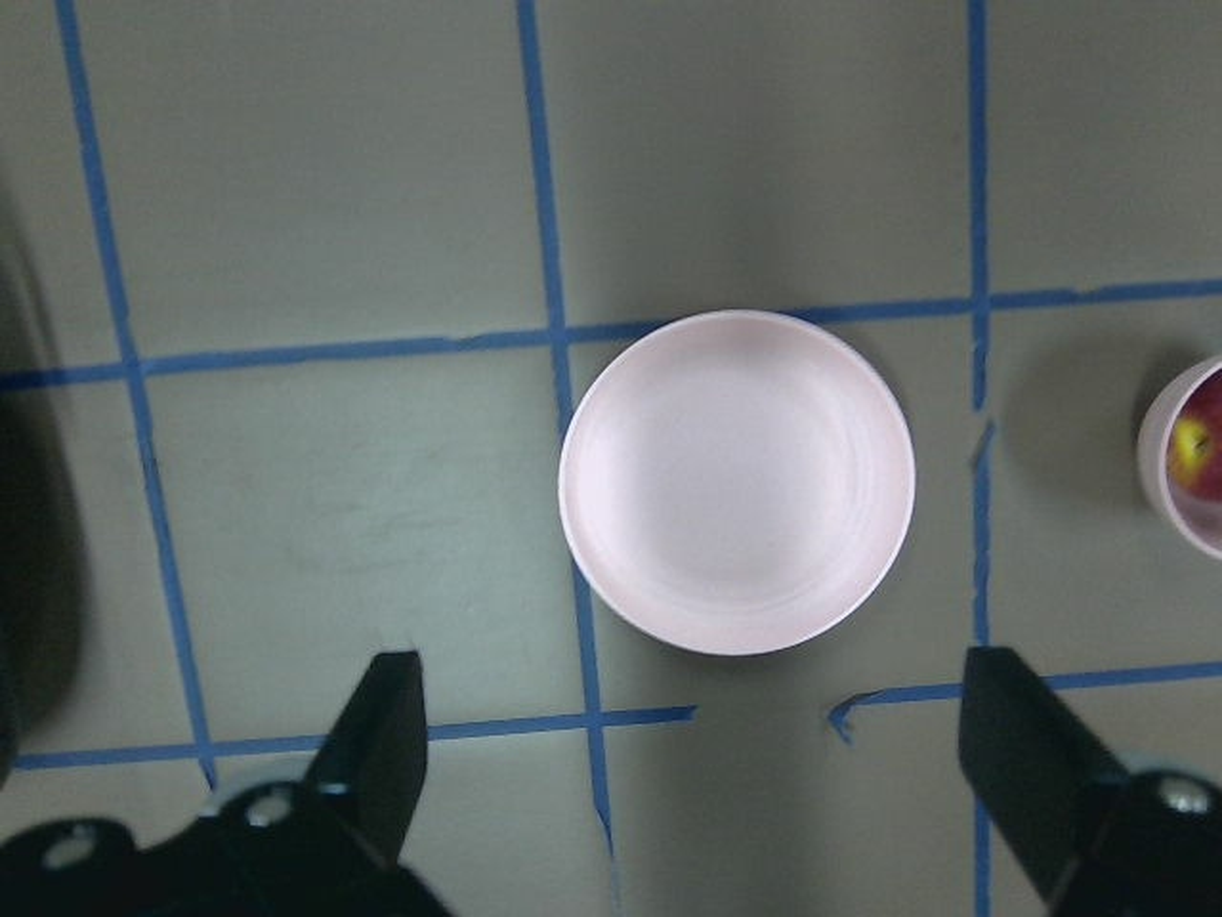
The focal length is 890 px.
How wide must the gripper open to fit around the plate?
199 mm.
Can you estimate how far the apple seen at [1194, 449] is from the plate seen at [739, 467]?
261 mm.
